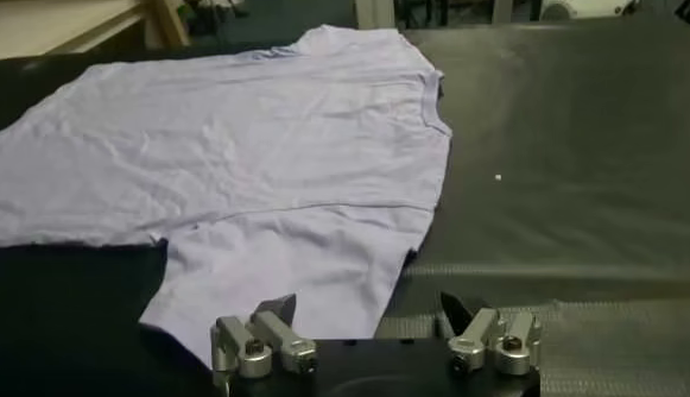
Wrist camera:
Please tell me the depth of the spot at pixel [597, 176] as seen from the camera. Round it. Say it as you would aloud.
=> thirty-two centimetres
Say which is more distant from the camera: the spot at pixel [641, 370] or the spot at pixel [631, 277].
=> the spot at pixel [631, 277]
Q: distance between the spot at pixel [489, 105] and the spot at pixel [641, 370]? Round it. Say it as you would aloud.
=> thirty centimetres
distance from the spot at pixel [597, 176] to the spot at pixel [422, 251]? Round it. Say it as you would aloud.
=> seventeen centimetres
